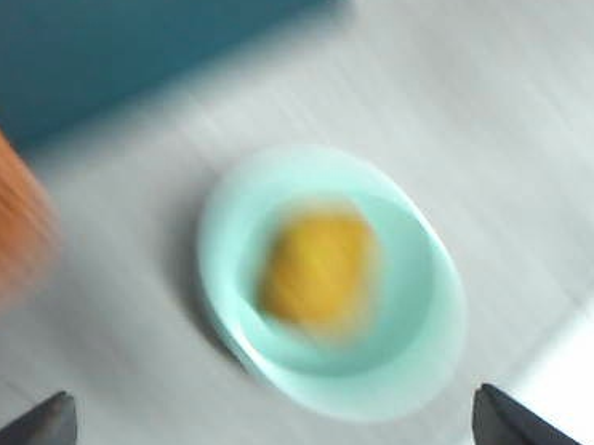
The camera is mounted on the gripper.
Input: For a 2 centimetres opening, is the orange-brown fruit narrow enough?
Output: no
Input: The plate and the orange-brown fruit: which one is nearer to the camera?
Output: the orange-brown fruit
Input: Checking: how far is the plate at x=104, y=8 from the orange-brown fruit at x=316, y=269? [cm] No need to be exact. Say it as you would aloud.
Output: twenty centimetres
